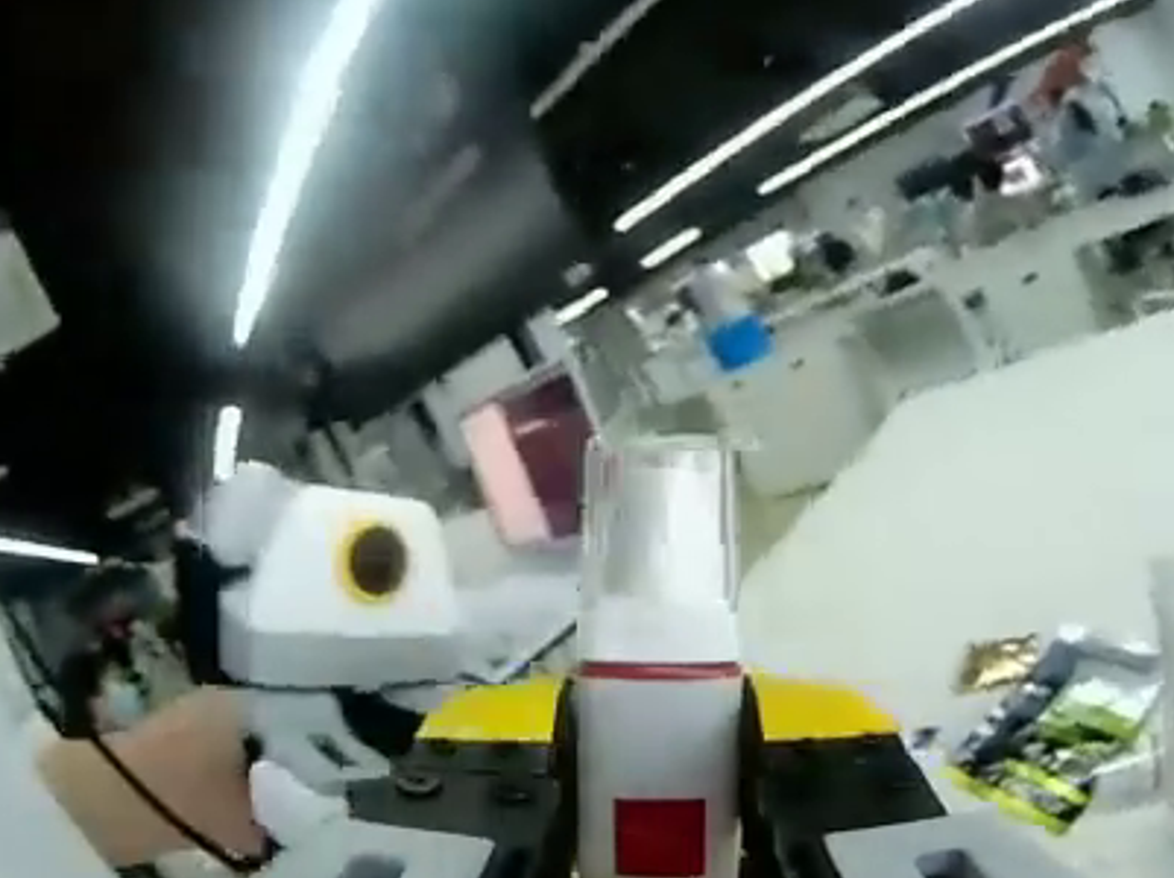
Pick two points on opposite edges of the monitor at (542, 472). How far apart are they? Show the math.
Physical size ≈ 21.9 cm
Endpoints: (514, 387), (565, 539)
Size in the image = √((565 - 514)² + (539 - 387)²) = 160 px
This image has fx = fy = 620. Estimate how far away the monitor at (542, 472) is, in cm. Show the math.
Depth = focal length × physical size / size in the image = 620 × 21.9 / 160 = 84.9 cm
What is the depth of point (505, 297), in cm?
64.7
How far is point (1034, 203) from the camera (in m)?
3.41
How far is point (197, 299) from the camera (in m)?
2.75
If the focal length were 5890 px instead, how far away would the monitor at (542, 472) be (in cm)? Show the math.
Depth = focal length × physical size / size in the image = 5890 × 21.9 / 160 = 806.2 cm
